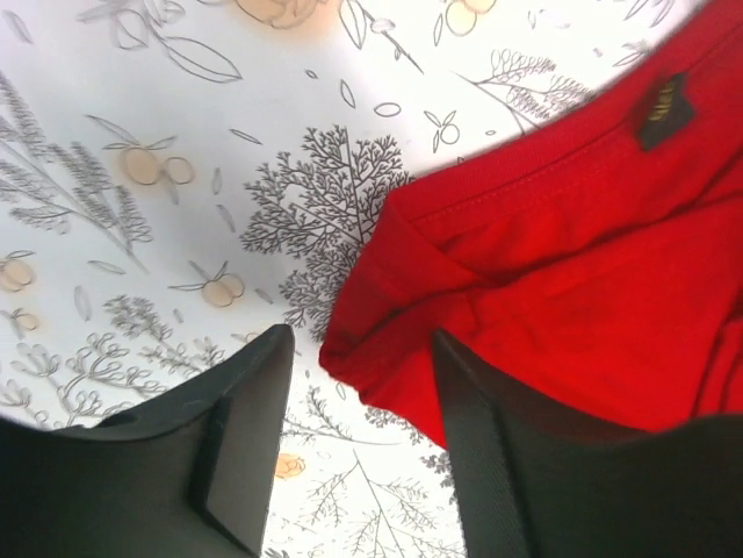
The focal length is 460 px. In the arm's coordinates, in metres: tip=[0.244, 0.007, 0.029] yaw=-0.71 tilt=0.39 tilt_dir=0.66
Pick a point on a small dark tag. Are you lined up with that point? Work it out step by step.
Small dark tag: at (671, 113)
Spot straight below the gripper: (355, 316)
Gap right in the picture ≈ 0.089 m
Gap up in the picture ≈ 0.068 m
Picture right, in the arm's axes = (cos(yaw), sin(yaw)) = (cos(-0.71), sin(-0.71)) = (0.758, -0.652)
Picture up, in the arm's axes = (-sin(yaw), cos(yaw)) = (0.652, 0.758)
Move = gap right × picture right + gap up × picture up = 0.089 × (0.758, -0.652) + 0.068 × (0.652, 0.758) = (0.112, -0.006) m
Target = tip + move = (0.244, 0.007) + (0.112, -0.006) = (0.356, 0.001) m
Length of the move = √(0.112² + (-0.006)²) = 0.112 m
Lined up (within 0.02 m)? 0.112 ≥ 0.02, so no
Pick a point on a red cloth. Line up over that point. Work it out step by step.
Red cloth: at (574, 252)
Spot straight below the gripper: (355, 316)
Gap right in the picture ≈ 0.074 m
Gap up in the picture ≈ 0.023 m
Picture right, in the arm's axes = (cos(yaw), sin(yaw)) = (cos(-0.71), sin(-0.71)) = (0.758, -0.652)
Picture up, in the arm's axes = (-sin(yaw), cos(yaw)) = (0.652, 0.758)
Move = gap right × picture right + gap up × picture up = 0.074 × (0.758, -0.652) + 0.023 × (0.652, 0.758) = (0.071, -0.031) m
Target = tip + move = (0.244, 0.007) + (0.071, -0.031) = (0.315, -0.024) m
Length of the move = √(0.071² + (-0.031)²) = 0.077 m
Lined up to begin with (within 0.02 m)? 0.077 ≥ 0.02, so no
